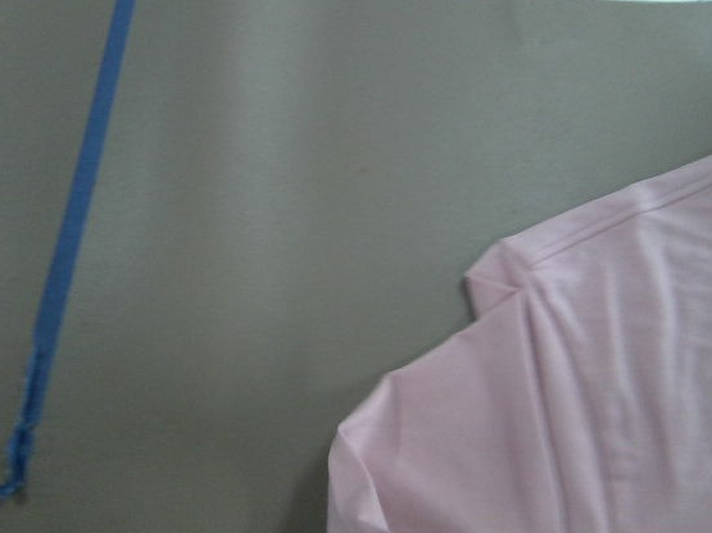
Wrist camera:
<question>how far apart the surface at <657, 42> and the pink cloth at pixel <606, 406>
Give it in centimeters. Roughly is fine. Reply in plain English.</question>
<answer>Looks like 20 cm.</answer>
<question>Checking: how far is the surface at <5, 279> from the surface at <658, 264>? Give it in centimeters. Roughly is fine. Reply in plain English.</question>
<answer>The distance is about 27 cm.</answer>
<question>i need the depth for the surface at <415, 493>
Give it in centimeters. Roughly is fine. Reply in plain English.</question>
<answer>It's about 22 cm away.</answer>
